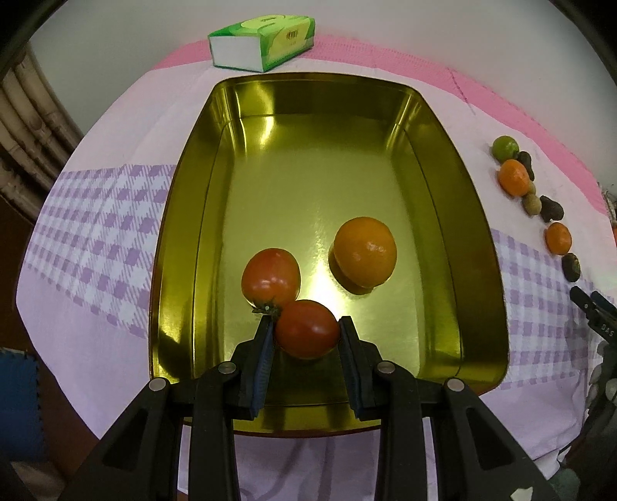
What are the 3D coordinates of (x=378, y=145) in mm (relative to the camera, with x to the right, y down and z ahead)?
(62, -102, 184)

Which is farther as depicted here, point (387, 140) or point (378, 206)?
point (387, 140)

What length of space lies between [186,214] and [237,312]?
2.61 inches

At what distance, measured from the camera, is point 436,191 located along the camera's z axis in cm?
16.0

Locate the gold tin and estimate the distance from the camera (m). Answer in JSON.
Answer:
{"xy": [181, 246], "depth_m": 0.119}

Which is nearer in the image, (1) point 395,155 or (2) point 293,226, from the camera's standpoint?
(2) point 293,226

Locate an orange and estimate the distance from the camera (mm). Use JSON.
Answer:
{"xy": [364, 255], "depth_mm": 120}

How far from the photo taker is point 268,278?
11.5 cm

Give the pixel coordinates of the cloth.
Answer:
[96, 215]

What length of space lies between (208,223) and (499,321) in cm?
19.1

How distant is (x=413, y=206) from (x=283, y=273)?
11.5 cm

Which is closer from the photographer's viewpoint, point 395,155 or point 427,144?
point 427,144

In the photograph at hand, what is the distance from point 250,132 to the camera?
0.184 meters

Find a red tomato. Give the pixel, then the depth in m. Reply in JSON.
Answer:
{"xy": [307, 329], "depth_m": 0.106}

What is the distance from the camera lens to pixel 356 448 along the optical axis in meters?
0.110

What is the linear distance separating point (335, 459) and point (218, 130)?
253 millimetres

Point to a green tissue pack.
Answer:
(262,37)

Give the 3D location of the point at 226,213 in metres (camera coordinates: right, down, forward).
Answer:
(-0.056, -0.034, 0.157)

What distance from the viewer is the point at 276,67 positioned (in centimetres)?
23.8

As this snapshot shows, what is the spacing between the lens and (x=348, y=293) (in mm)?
142

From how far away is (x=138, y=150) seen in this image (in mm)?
180

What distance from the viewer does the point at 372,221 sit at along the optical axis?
0.127m
